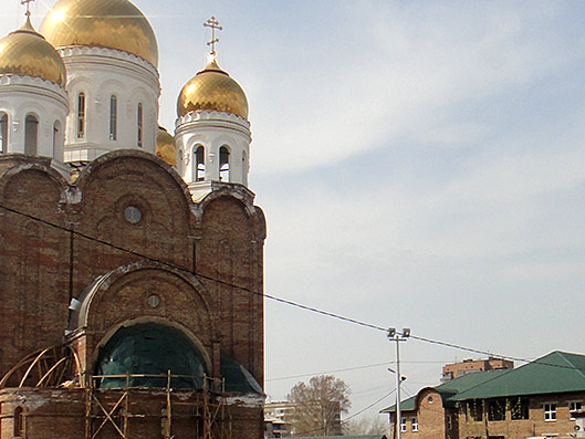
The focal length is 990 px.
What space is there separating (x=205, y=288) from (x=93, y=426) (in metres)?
8.92

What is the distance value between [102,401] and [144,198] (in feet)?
29.4

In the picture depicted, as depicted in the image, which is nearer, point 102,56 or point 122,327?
point 122,327

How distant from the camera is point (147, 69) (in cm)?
4128

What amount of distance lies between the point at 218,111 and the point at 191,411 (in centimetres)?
1433

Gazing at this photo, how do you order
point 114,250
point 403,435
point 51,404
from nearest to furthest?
point 51,404 → point 114,250 → point 403,435

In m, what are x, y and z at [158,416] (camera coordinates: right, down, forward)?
(-4.31, 6.33, 31.67)

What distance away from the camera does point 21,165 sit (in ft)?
113

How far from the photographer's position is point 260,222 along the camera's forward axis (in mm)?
40959

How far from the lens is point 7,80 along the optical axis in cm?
3612

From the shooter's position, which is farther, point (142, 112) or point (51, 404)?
point (142, 112)

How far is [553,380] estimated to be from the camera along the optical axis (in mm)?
47035

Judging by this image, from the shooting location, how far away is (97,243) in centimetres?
3604

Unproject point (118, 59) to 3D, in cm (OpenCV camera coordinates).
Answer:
(-711, -657, 4027)

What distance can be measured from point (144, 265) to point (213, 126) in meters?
8.84

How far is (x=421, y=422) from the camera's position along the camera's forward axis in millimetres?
51183

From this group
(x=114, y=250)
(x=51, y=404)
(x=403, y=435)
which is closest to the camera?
(x=51, y=404)

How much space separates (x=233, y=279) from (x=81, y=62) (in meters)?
10.8

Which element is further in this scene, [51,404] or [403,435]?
[403,435]

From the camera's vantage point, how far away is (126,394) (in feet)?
102

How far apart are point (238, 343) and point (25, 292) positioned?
29.4 ft

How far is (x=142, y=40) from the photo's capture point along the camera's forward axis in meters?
41.1

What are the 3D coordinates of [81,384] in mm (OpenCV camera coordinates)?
(-6824, 5321, 31786)
